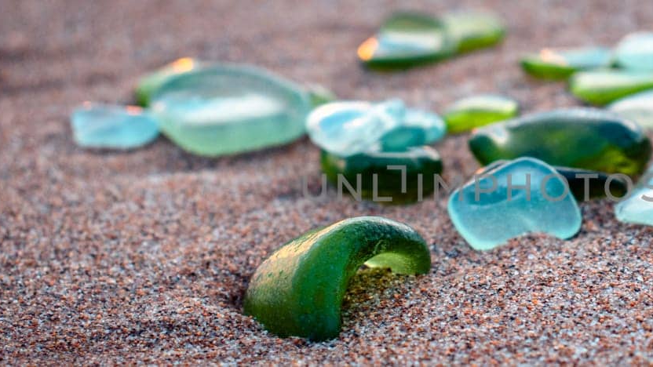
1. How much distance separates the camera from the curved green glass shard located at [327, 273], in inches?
about 6.6 in
